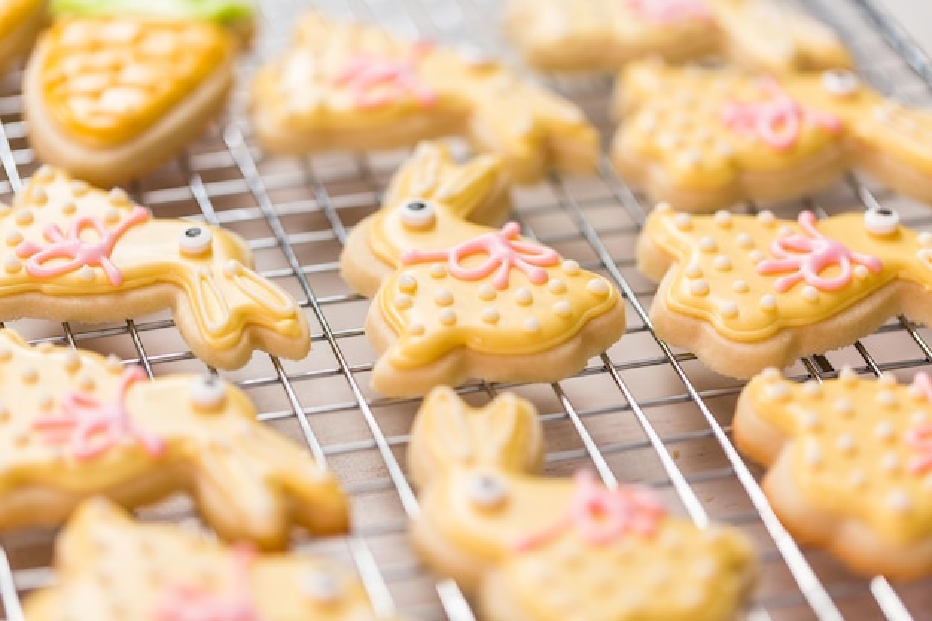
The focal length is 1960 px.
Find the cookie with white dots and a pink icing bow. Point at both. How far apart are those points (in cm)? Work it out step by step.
Cookie with white dots: at (469, 291), depth: about 41.7 cm
Pink icing bow: at (496, 256), depth: about 42.4 cm
Difference in the image plane: about 0.9 cm
Depth difference = 42.4 - 41.7 = 0.7 cm
Straight-line distance = sqrt(difference in the image plane^2 + depth difference^2) = sqrt(0.9^2 + 0.7^2) = 1.1 cm
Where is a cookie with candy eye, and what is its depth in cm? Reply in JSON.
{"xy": [413, 100], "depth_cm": 48.2}
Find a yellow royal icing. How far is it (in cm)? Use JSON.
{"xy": [125, 72], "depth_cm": 47.3}
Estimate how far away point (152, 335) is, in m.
0.435
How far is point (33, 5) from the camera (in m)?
0.492
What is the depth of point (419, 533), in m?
0.373
